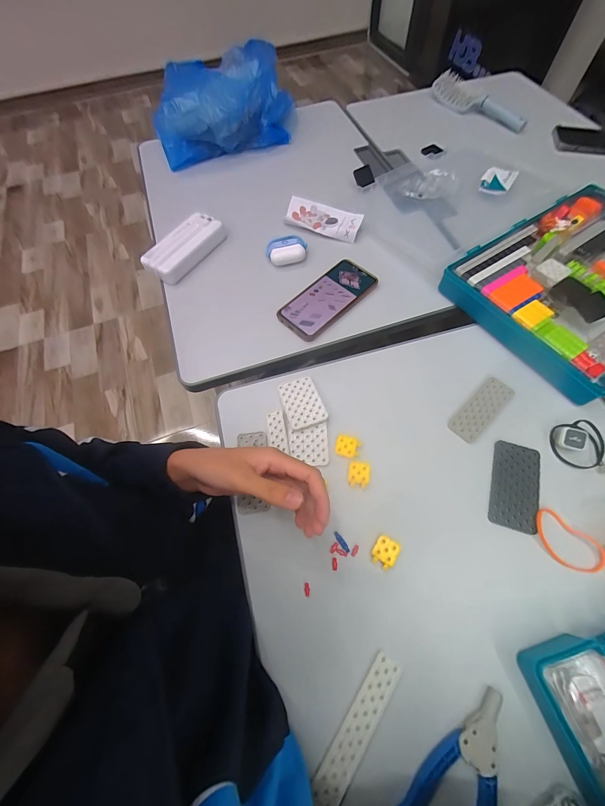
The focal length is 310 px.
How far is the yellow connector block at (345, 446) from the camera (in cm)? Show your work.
Edge pixels: (334, 443), (359, 449)
Physical span: about 3.2 cm
Apparent span = sqrt((359 - 334)^2 + (449 - 443)^2) = 26 px
Depth = focal length * physical span / apparent span = 310 * 3.2 / 26 = 38.2 cm
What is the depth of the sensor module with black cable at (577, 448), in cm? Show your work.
Edge pixels: (549, 444), (604, 444)
Physical span: about 6.6 cm
Apparent span = 604 - 549 = 55 px
Depth = focal length * physical span / apparent span = 310 * 6.6 / 55 = 37.2 cm
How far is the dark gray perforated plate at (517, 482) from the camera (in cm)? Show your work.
Edge pixels: (518, 445), (510, 529)
Physical span: about 10.0 cm
Apparent span = sqrt((518 - 510)^2 + (529 - 445)^2) = 84 px
Depth = focal length * physical span / apparent span = 310 * 10.0 / 84 = 36.9 cm
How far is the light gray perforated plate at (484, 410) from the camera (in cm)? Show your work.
Edge pixels: (503, 382), (457, 436)
Physical span: about 9.3 cm
Apparent span = sqrt((503 - 457)^2 + (436 - 382)^2) = 71 px
Depth = focal length * physical span / apparent span = 310 * 9.3 / 71 = 40.6 cm
